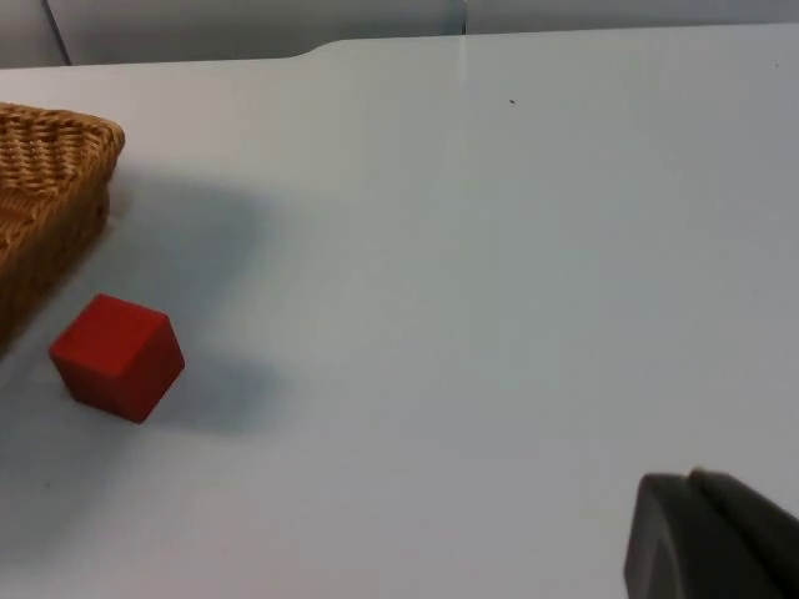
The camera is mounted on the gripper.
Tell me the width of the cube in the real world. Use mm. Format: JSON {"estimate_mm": 68}
